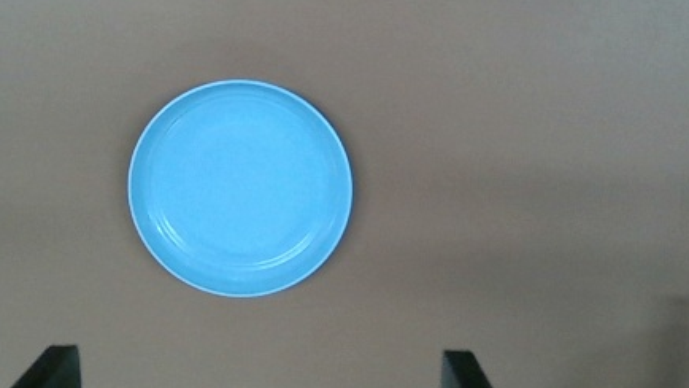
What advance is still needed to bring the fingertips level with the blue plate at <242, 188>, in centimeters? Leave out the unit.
39.8
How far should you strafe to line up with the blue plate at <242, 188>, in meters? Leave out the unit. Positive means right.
-0.045
